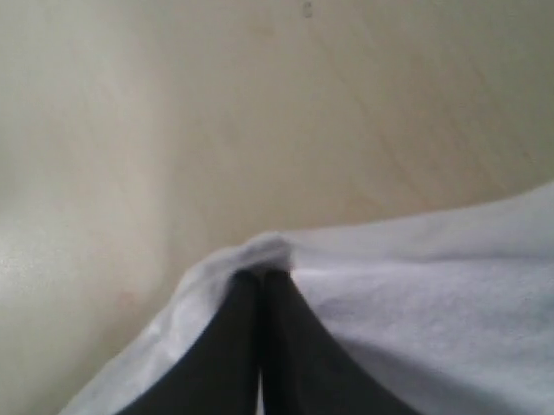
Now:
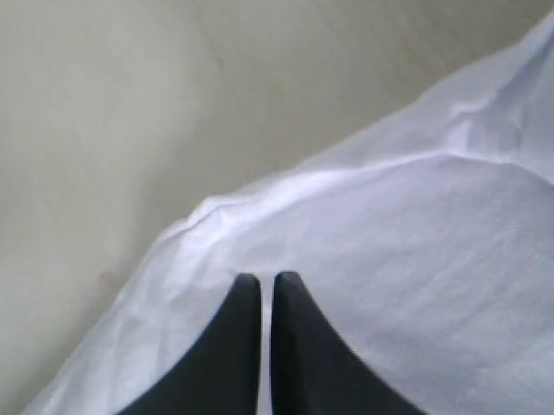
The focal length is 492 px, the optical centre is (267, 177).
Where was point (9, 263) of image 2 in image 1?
[6, 258]
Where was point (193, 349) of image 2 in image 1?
on the gripper
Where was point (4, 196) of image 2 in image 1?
out of view
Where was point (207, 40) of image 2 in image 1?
out of view
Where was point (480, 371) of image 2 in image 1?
out of view
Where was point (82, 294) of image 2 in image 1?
[96, 313]
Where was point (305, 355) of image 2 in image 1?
on the gripper
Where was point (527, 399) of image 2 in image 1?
out of view
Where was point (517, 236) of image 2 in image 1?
out of view
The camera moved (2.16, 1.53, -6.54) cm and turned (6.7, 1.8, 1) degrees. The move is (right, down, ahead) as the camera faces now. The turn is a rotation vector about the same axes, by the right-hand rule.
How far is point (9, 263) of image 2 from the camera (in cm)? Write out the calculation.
In image 1: (6, 258)
Lens distortion: small
Without the rotation = (6, 258) rotated by (-6.7, -1.8, -1) degrees = (-20, 326)
Parallax in y = 326 - 263 = 63 px
Pixels from centre = 326 - 177 = 149 px
Depth = (focal length * move down - pixels from centre * move ahead) / parallax = (492 * 1.53 - 149 * (-6.54)) / 63 = (752.76 - (-974.46)) / 63 = 1727.22 / 63 = 27.4 cm
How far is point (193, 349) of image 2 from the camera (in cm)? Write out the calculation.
In image 1: it moves with the camera, so can't triangulate
Depth ≈ 8.2 cm
